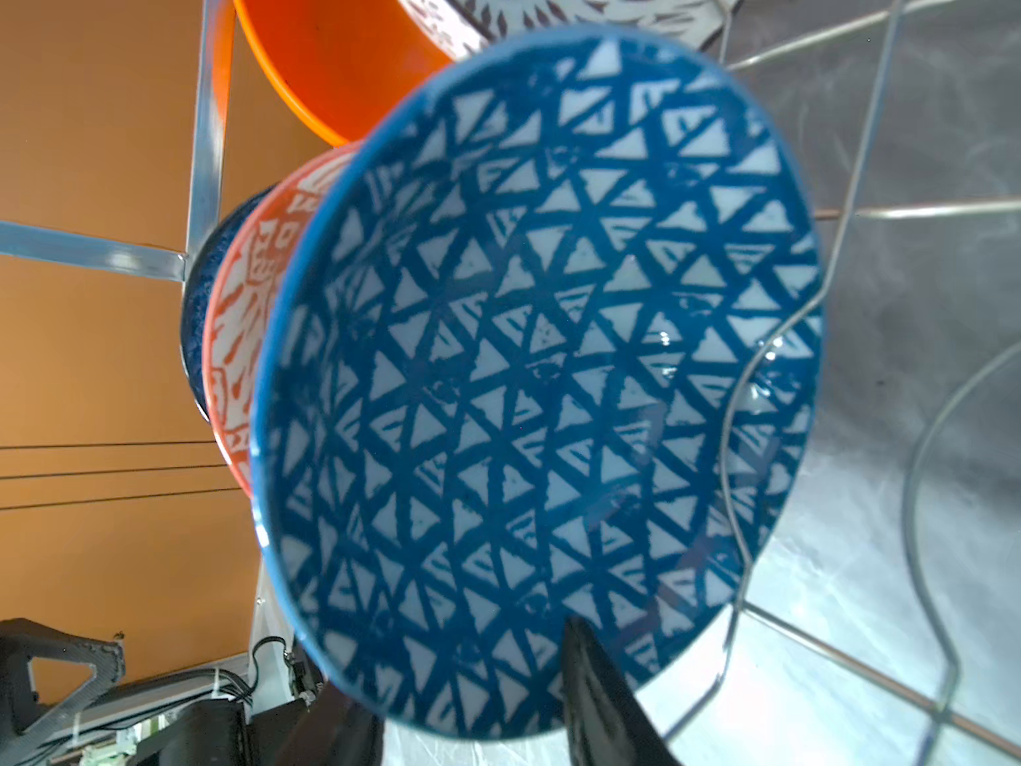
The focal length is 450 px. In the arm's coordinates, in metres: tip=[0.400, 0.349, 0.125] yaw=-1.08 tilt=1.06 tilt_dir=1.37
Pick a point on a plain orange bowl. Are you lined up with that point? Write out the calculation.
Plain orange bowl: at (326, 81)
Going straight down, the gripper lands at: (714, 561)
Gap right in the image ~ -0.080 m
Gap up in the image ~ 0.170 m
Image right, in the arm's axes = (cos(yaw), sin(yaw)) = (cos(-1.08), sin(-1.08)) = (0.471, -0.882)
Image up, in the arm's axes = (-sin(yaw), cos(yaw)) = (0.882, 0.471)
Move = gap right * image right + gap up * image up = -0.080 * (0.471, -0.882) + 0.170 * (0.882, 0.471) = (0.112, 0.151) m
New position = tip + move = (0.400, 0.349) + (0.112, 0.151) = (0.512, 0.500) m
Distance to move = sqrt(0.112**2 + 0.151**2) = 0.188 m
Lined up (within 0.02 m)? 0.188 >= 0.02, so no
